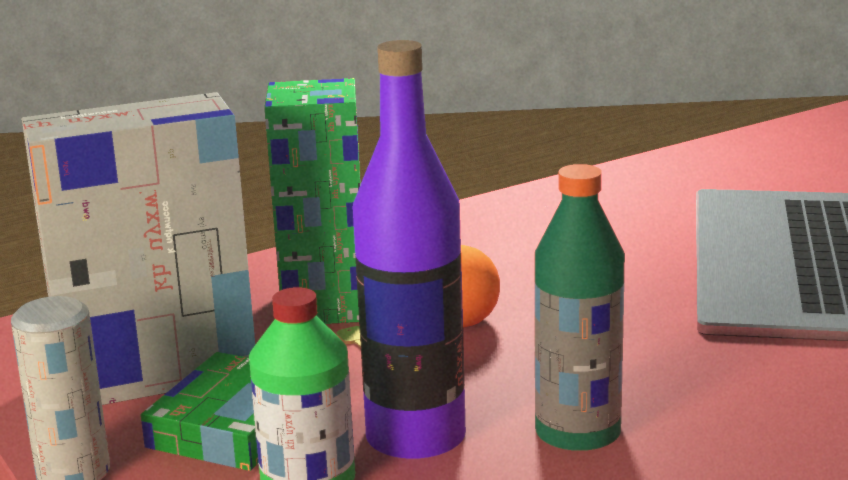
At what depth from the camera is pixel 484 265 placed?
1227 millimetres

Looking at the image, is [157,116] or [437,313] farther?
[157,116]

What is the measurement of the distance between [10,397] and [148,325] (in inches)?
5.32

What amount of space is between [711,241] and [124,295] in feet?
1.875

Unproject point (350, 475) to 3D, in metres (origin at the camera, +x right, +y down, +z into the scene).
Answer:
(-0.052, 0.168, 1.025)

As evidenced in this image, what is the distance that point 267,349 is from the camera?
98.2 centimetres

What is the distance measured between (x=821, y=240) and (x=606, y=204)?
0.236 m

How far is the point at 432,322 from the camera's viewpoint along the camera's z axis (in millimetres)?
1017

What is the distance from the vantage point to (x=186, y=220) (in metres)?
1.113

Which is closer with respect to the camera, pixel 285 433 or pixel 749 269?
pixel 285 433

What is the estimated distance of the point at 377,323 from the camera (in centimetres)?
102.3

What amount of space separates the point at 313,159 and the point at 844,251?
509 millimetres

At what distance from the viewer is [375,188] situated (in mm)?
992

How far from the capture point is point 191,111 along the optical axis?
110.7cm

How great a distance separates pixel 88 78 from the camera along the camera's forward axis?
430.3cm

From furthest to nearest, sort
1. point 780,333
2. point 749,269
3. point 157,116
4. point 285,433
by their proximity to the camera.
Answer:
point 749,269, point 780,333, point 157,116, point 285,433

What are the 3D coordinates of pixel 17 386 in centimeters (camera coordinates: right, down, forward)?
(-33.4, 12.0, 118.1)

